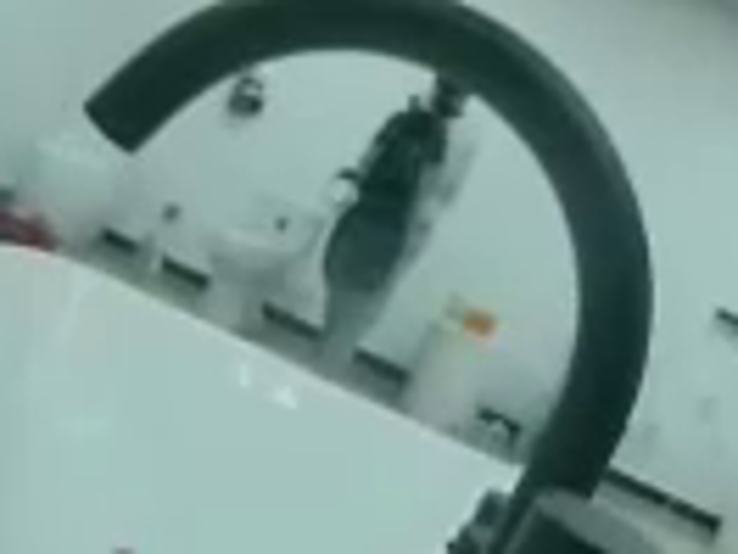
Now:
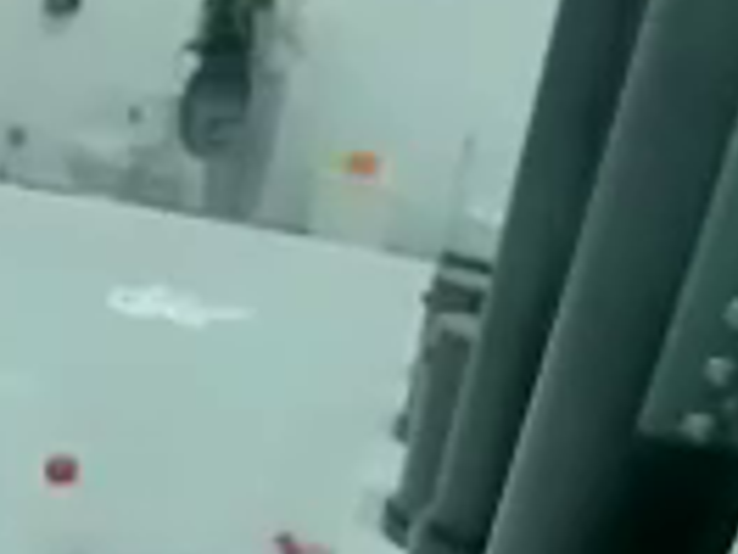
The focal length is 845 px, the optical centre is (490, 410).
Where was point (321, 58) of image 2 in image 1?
[467, 218]
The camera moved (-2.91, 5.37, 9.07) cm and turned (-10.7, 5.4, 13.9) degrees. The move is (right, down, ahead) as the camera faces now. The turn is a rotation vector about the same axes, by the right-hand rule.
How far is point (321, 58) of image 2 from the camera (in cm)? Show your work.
Same point in image 1: (467, 218)
Lens distortion: too large to triangulate
Estimated depth ≈ 418.3 cm
